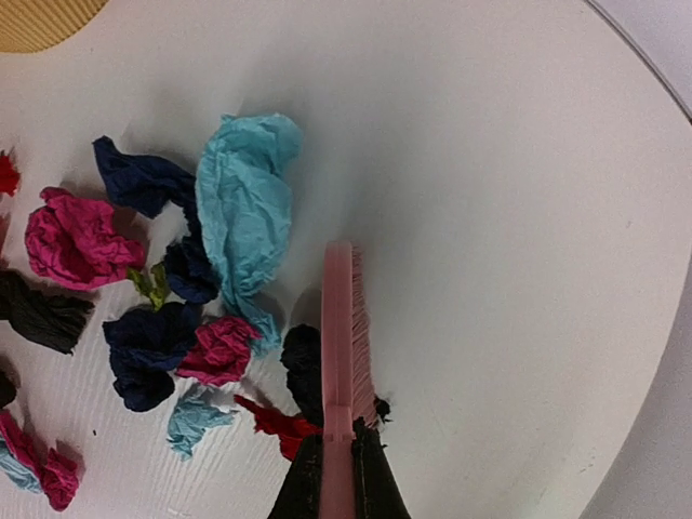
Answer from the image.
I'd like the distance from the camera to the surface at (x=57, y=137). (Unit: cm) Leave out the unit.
18.1

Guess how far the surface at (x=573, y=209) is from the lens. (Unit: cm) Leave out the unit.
25.0

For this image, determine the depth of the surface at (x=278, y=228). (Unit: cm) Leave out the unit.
18.9

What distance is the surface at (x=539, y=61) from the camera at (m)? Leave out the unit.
0.242

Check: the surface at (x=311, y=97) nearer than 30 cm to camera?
Yes.

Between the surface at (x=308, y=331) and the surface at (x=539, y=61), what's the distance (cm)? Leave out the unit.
27.3

